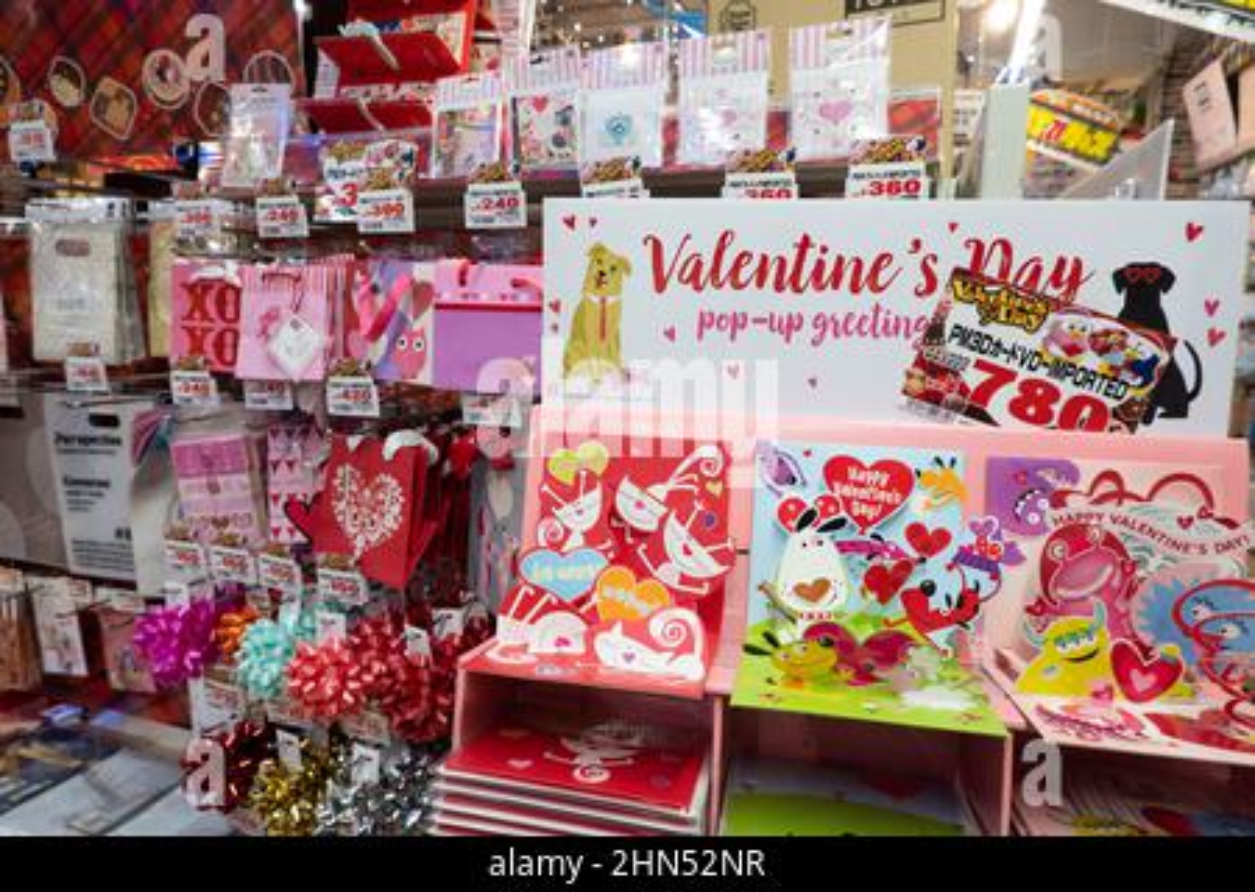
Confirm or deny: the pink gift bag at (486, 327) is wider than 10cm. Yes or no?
Yes.
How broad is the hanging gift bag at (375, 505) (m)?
Somewhere near 0.15m.
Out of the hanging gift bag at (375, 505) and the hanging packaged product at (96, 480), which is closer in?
The hanging gift bag.
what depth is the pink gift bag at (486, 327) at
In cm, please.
Maybe 94cm.
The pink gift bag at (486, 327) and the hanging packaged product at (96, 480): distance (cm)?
Straight line: 66cm.
